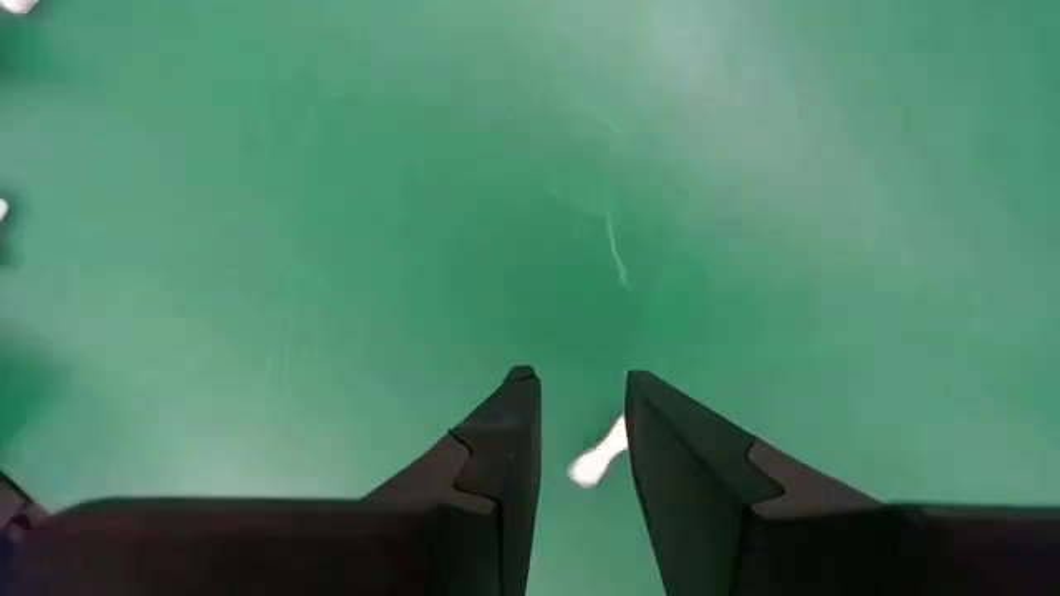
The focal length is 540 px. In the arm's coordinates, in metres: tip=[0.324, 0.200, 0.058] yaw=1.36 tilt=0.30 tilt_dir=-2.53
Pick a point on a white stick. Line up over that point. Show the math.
White stick: pixel (597, 451)
Spot straight below the gripper: (606, 337)
Error right in the picture ≈ -0.002 m
Error up in the picture ≈ -0.036 m
Picture right, in the arm's axes = (cos(yaw), sin(yaw)) = (cos(1.36), sin(1.36)) = (0.209, 0.978)
Picture up, in the arm's axes = (-sin(yaw), cos(yaw)) = (-0.978, 0.209)
Move = error right · picture right + error up · picture up = -0.002 · (0.209, 0.978) + (-0.036) · (-0.978, 0.209) = (0.035, -0.009) m
New position = tip + move = (0.324, 0.200) + (0.035, -0.009) = (0.359, 0.191) m
Distance to move = √(0.035² + (-0.009)²) = 0.036 m
Already lined up (within 0.02 m)? 0.036 ≥ 0.02, so no
